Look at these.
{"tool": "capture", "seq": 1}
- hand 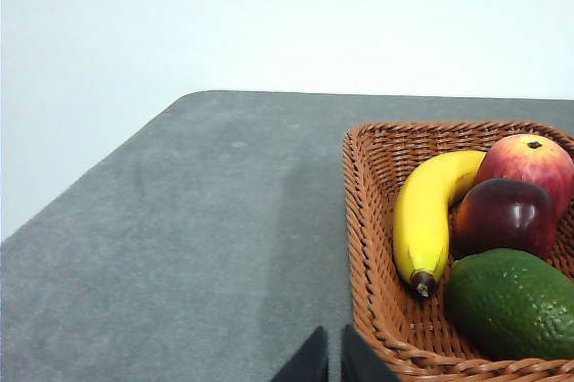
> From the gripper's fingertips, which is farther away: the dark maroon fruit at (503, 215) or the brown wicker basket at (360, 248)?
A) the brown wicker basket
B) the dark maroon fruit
B
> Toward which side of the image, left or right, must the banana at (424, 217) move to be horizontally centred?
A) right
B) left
B
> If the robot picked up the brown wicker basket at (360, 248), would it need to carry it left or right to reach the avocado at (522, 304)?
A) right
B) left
A
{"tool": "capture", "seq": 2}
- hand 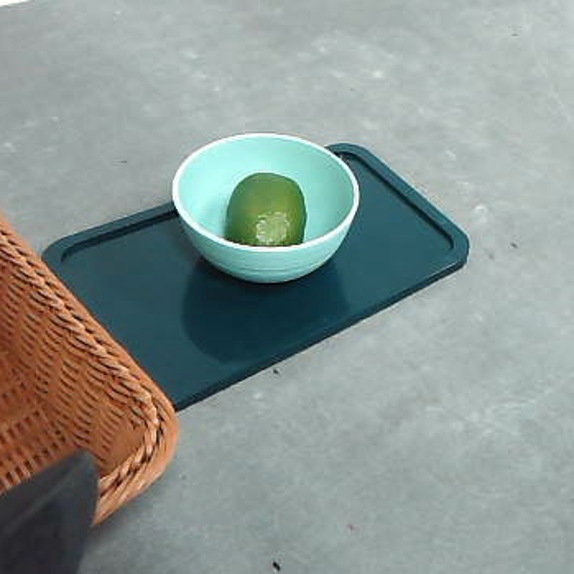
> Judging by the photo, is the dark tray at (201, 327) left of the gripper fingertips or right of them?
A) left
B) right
A
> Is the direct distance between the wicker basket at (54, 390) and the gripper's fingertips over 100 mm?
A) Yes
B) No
A
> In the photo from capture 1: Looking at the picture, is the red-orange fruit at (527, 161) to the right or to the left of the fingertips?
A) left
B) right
B
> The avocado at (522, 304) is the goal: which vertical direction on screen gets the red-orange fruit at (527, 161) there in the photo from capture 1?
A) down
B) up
A
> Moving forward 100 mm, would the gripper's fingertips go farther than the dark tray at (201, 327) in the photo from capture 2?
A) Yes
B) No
B
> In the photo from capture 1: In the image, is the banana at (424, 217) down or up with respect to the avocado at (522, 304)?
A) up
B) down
A
